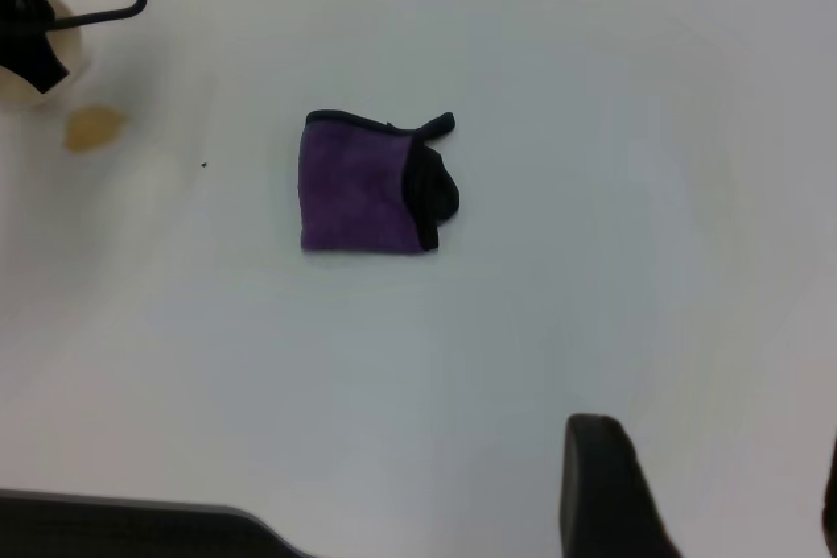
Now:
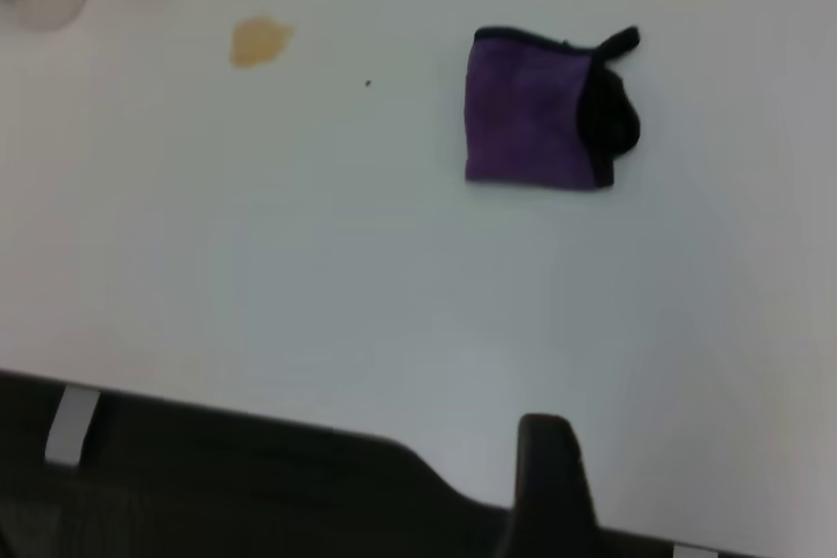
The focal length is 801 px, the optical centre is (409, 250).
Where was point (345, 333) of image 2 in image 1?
[183, 401]
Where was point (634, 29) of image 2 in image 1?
[450, 116]
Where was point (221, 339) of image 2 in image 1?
[48, 417]
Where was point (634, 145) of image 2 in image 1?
[455, 213]
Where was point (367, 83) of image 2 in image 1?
[203, 165]
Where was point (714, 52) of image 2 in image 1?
[519, 134]
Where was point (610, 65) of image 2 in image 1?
[430, 144]
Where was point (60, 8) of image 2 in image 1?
out of view
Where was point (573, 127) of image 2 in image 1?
[399, 197]
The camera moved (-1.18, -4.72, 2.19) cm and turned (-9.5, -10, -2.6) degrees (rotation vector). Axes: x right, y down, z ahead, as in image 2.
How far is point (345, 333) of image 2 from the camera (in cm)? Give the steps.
Match in image 1: (183, 401)
Lens distortion: small
Without the rotation = (183, 401) rotated by (9.5, 10, 2.6) degrees = (328, 257)
Parallax in y = 257 - 333 = -76 px
Pixels from centre = 257 - 250 = 7 px
Depth = (focal length · move down - pixels from centre · move ahead) / parallax = (801 · (-4.72) - 7 · 2.19) / (-76) = (-3780.72 - 15.33) / (-76) = -3796.05 / (-76) = 49.9 cm
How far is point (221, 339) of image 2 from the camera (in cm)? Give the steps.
Match in image 1: (48, 417)
Lens distortion: small
Without the rotation = (48, 417) rotated by (9.5, 10, 2.6) degrees = (207, 264)
Parallax in y = 264 - 339 = -75 px
Pixels from centre = 264 - 250 = 14 px
Depth = (focal length · move down - pixels from centre · move ahead) / parallax = (801 · (-4.72) - 14 · 2.19) / (-75) = (-3780.72 - 30.66) / (-75) = -3811.38 / (-75) = 50.8 cm
